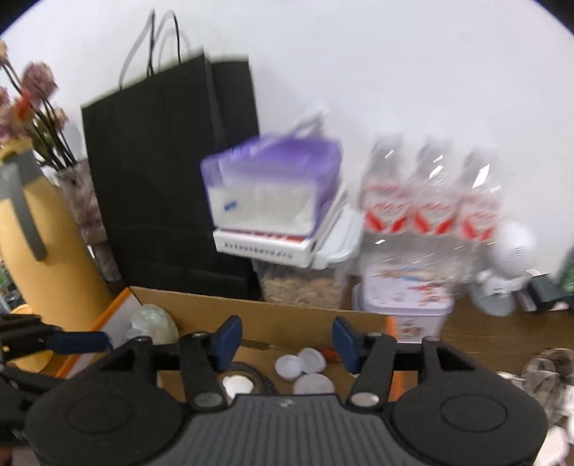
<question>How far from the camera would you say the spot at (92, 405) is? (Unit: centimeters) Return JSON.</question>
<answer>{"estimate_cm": 4.2}</answer>
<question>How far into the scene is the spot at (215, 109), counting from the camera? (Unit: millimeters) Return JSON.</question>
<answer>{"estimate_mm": 223}</answer>
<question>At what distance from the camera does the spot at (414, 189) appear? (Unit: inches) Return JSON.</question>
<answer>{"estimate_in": 11.4}</answer>
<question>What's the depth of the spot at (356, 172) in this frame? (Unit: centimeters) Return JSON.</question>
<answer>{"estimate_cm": 32.3}</answer>
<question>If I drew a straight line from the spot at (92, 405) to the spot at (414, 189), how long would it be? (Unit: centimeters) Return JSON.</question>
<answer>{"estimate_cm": 33.9}</answer>
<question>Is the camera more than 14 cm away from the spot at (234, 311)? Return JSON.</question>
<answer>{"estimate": true}</answer>
